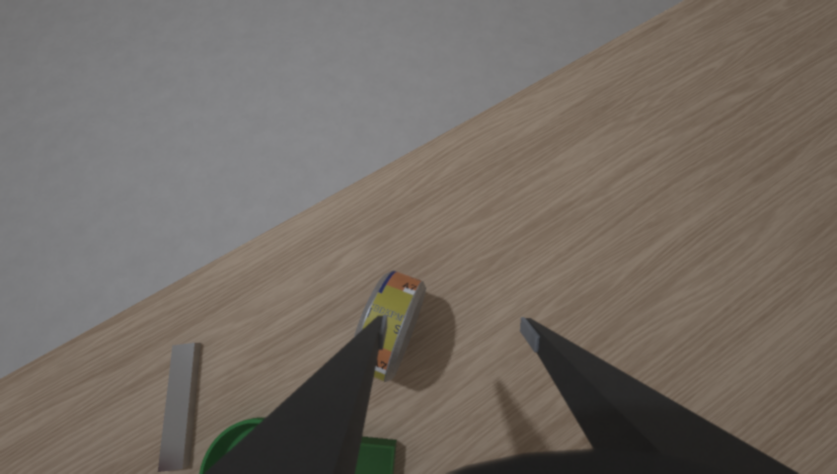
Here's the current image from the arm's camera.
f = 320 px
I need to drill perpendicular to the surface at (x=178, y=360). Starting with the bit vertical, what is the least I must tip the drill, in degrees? 0
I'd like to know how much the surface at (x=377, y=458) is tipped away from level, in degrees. 0
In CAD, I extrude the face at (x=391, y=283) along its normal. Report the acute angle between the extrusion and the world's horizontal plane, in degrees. 49
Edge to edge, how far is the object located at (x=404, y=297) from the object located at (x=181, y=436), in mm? 158
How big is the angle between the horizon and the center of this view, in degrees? 72
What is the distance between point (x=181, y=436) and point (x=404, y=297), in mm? 236
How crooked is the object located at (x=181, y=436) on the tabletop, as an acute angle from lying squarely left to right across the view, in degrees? 83
